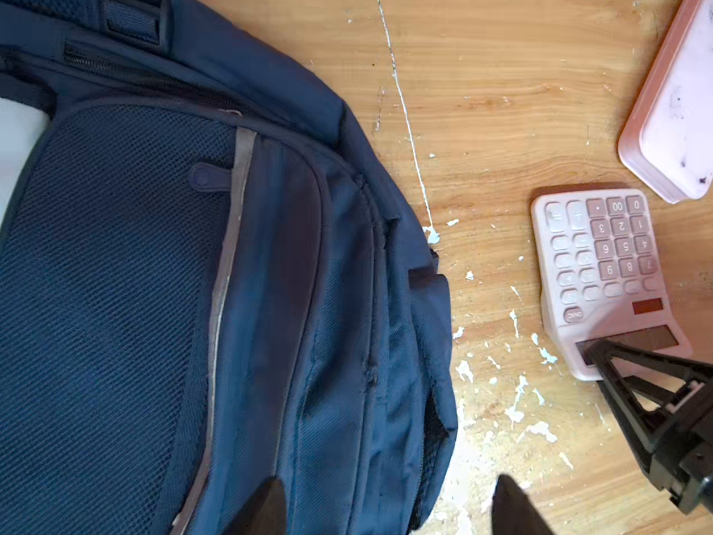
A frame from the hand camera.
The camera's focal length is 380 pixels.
Prompt: Quick one: is the gripper right or left of the pink-white calculator in the frame?
Response: left

Prompt: If the bag at (141, 292) were picked up and set down at the pink-white calculator, which way would it have moved across the image: left or right?
Response: right

Prompt: For the pink-white calculator to reach the bag at (141, 292), which depth direction relative to the camera is needed: farther or closer?
Response: closer

